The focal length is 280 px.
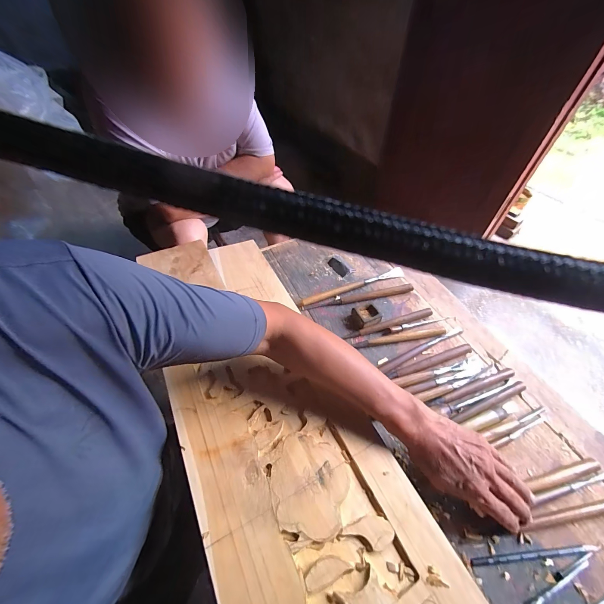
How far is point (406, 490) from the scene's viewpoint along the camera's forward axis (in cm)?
36.4

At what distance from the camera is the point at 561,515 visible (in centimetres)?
38.8

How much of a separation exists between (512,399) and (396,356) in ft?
0.657

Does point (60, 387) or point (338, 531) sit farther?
point (338, 531)

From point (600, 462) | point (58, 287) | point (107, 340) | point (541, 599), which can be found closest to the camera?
point (58, 287)

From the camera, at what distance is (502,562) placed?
36.0 centimetres

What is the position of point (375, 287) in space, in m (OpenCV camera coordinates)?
(0.171, -0.035, 0.661)

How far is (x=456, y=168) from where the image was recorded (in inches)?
74.14

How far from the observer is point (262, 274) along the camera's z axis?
61.4 centimetres

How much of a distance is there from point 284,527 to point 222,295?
0.287 meters

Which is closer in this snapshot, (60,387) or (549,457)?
(60,387)

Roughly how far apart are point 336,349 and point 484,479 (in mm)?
239

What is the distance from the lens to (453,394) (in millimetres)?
488

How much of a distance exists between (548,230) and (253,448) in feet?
7.811

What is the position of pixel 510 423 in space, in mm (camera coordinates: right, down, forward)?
(339, 198, 458)

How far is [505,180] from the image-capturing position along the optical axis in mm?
1723

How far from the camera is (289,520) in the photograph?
342 mm

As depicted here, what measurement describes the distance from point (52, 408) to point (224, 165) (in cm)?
81.2

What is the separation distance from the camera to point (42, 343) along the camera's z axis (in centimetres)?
19.3

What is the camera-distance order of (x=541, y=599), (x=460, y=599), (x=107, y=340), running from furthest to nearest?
1. (x=541, y=599)
2. (x=460, y=599)
3. (x=107, y=340)

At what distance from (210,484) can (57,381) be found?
24.9 cm

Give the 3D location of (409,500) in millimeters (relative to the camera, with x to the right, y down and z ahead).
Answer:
(137, 251, 357)
